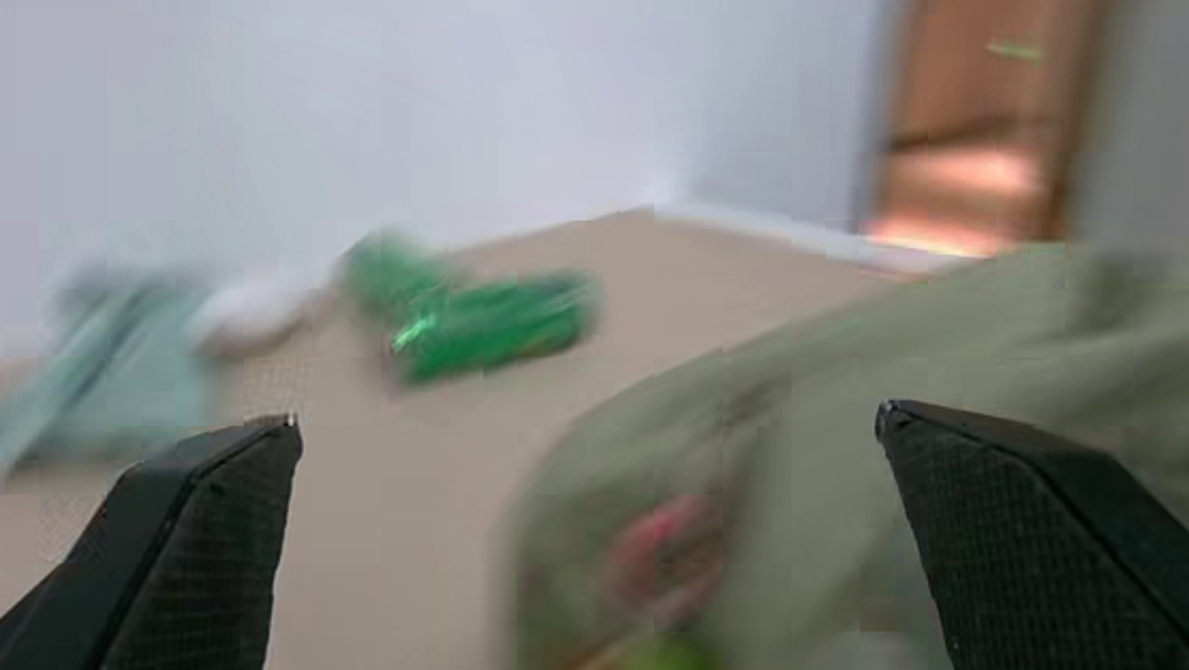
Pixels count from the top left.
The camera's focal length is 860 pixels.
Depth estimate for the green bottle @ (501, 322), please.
Maybe 57.0 cm.

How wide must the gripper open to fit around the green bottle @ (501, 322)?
That'd be about 5.5 cm.

